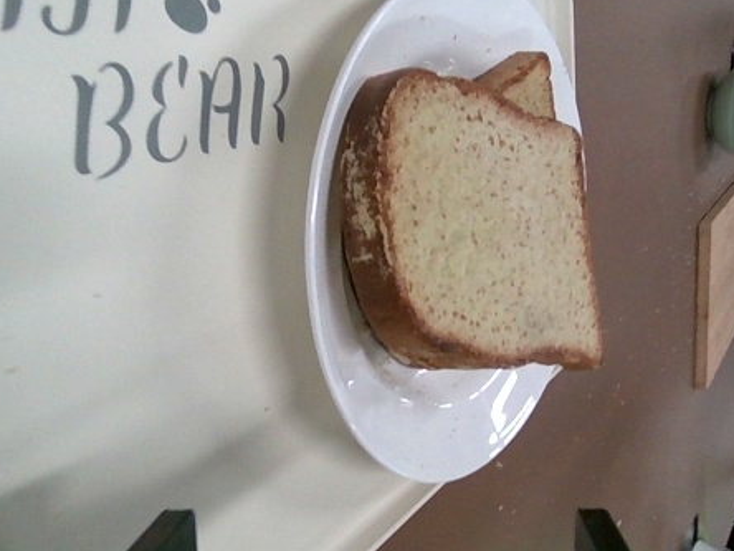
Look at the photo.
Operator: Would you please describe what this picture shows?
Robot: Slices of bread or cake with browned crusts rest on a white plate, which sits partly on a cream surface with dark lettering above a brown tabletop.
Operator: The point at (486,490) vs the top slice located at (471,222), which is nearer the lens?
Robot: top slice located at (471,222)
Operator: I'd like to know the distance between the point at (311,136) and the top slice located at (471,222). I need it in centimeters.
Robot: 7.1
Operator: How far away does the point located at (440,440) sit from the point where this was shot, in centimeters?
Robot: 29.4
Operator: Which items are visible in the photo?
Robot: Bread slices, a white plate, a cream surface with lettering, a wooden board, a green object and dark gripper tips.
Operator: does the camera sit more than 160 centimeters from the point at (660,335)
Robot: No.
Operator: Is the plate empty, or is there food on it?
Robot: There is food on it.
